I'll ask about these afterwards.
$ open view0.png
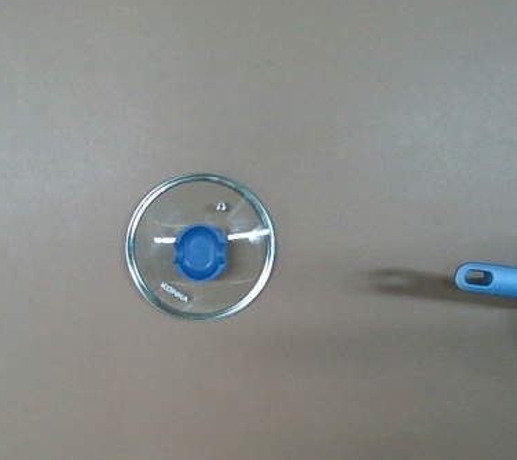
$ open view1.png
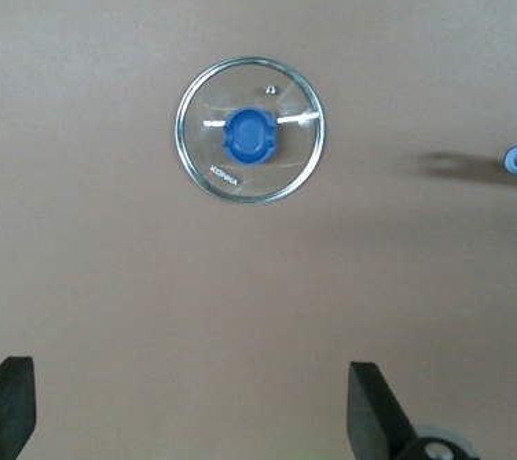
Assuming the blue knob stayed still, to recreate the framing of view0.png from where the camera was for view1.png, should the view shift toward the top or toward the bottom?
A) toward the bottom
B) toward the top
B) toward the top
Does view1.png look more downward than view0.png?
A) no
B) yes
B) yes
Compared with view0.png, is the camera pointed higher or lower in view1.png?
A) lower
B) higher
A) lower
